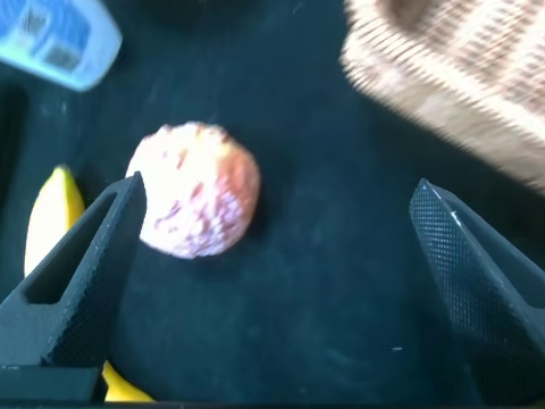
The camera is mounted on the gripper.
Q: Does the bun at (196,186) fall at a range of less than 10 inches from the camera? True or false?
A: true
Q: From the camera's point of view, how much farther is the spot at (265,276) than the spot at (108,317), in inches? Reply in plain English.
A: The distance from the camera to the spot at (265,276) exceeds that to the spot at (108,317) by 5.3 inches.
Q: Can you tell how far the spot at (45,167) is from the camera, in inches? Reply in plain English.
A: Relative to the camera, the spot at (45,167) sits at a depth of 9.7 inches.
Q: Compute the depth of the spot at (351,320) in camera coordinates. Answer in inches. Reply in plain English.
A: From where the picture was taken, the spot at (351,320) is about 8.6 inches away.
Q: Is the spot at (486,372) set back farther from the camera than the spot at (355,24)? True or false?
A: false
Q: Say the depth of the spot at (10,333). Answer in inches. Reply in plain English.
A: The distance between the camera and the spot at (10,333) comes out to 2.6 inches.
